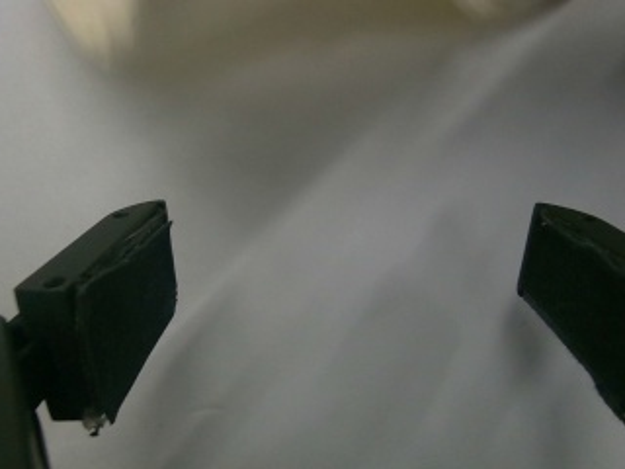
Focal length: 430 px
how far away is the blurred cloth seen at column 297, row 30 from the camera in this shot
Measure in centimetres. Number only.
17.6
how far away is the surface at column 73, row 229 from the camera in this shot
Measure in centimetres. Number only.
13.2
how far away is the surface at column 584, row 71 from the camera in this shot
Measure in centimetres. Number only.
16.4
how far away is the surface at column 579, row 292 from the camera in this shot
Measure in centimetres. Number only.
7.5
